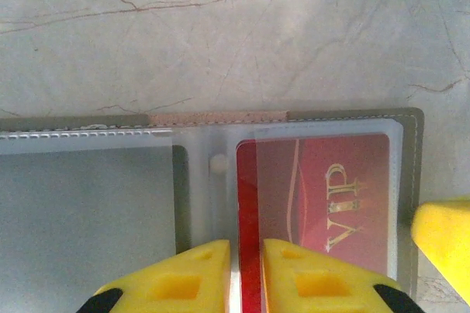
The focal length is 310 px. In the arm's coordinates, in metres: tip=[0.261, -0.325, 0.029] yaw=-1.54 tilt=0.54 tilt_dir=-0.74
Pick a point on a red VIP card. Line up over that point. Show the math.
Red VIP card: at (312, 193)
Going straight down, the gripper lands at: (246, 255)
Error right in the picture ~ 0.022 m
Error up in the picture ~ 0.017 m
Picture right, in the arm's axes = (cos(yaw), sin(yaw)) = (cos(-1.54), sin(-1.54)) = (0.031, -1.000)
Picture up, in the arm's axes = (-sin(yaw), cos(yaw)) = (1.000, 0.031)
Move = error right * picture right + error up * picture up = 0.022 * (0.031, -1.000) + 0.017 * (1.000, 0.031) = (0.018, -0.021) m
New position = tip + move = (0.261, -0.325) + (0.018, -0.021) = (0.279, -0.346) m
Length of the move = sqrt(0.018**2 + (-0.021)**2) = 0.028 m
Lined up before the move (within 0.02 m)? 0.028 >= 0.02, so no
